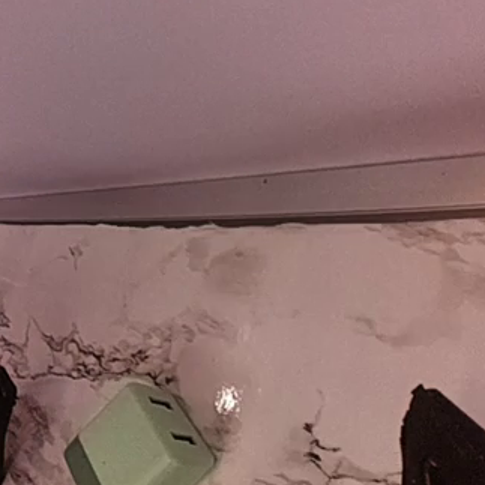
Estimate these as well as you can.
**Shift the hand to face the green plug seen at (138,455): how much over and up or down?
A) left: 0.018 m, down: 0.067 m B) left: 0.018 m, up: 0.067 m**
A

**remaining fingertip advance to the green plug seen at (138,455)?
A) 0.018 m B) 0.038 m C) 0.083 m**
B

